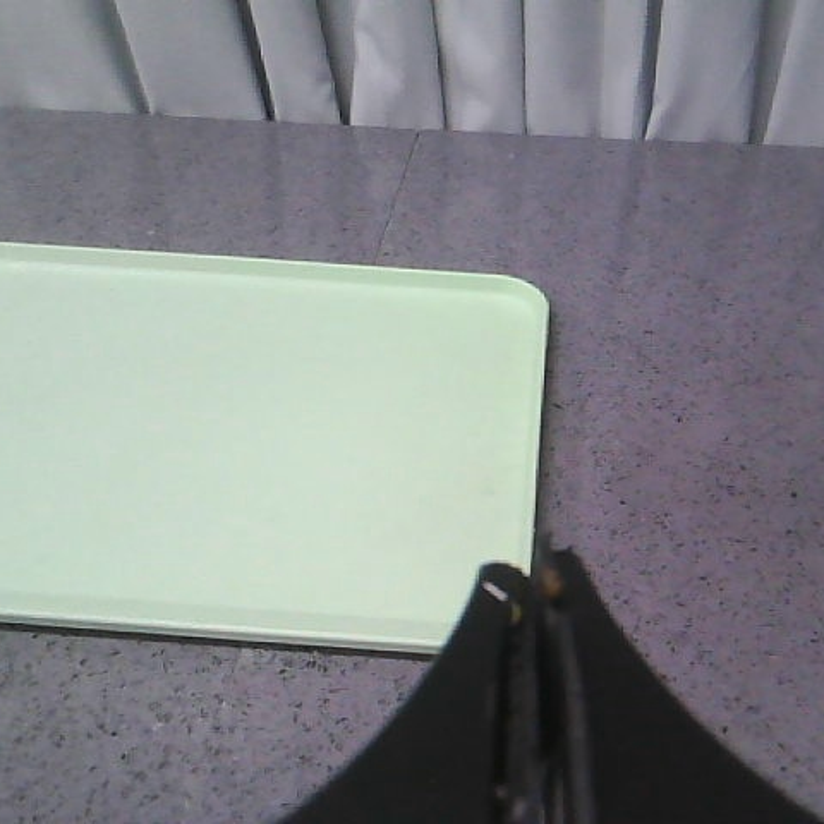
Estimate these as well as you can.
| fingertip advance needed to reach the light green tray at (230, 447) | 0.275 m |
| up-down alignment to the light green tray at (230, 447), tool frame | down by 0.098 m |
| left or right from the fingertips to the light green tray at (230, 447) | left |
